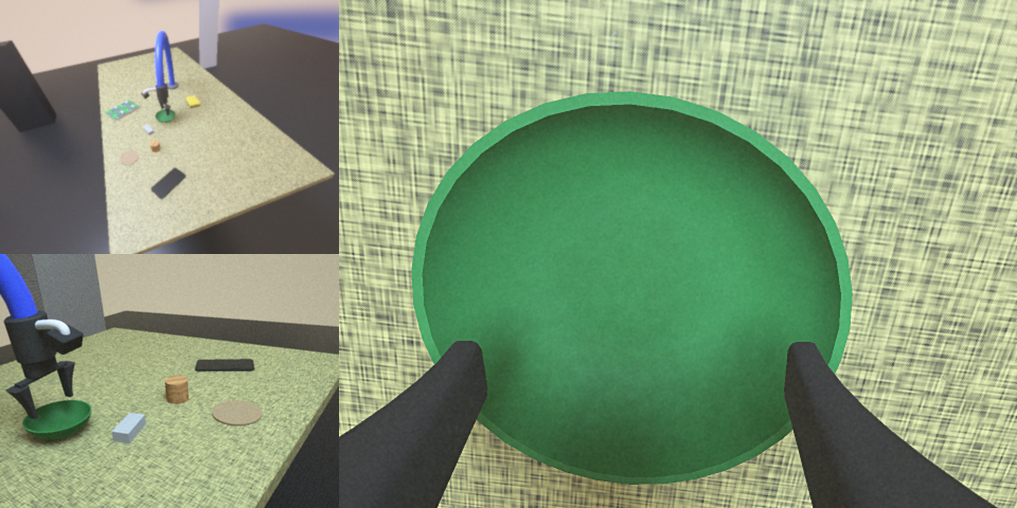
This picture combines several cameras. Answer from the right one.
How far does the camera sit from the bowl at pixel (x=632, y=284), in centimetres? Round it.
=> Estimated at 19 centimetres.
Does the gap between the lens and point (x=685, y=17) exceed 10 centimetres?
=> Yes
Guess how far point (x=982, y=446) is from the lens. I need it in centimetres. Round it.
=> 21 centimetres or so.
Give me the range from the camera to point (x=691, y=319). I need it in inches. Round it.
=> Approximately 8 inches.
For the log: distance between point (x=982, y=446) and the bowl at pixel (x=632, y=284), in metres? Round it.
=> Looks like 0.14 metres.
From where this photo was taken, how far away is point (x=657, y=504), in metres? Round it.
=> Its depth is about 0.23 metres.
